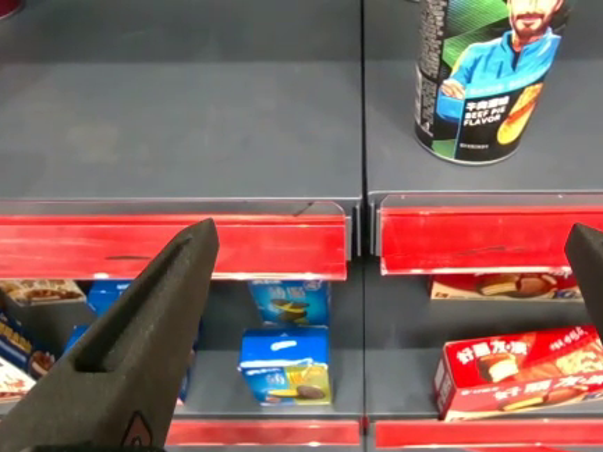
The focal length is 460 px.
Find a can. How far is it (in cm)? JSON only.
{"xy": [490, 39], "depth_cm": 22.0}
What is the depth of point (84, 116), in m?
0.301
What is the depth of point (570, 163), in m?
0.278
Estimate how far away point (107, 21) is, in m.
0.372
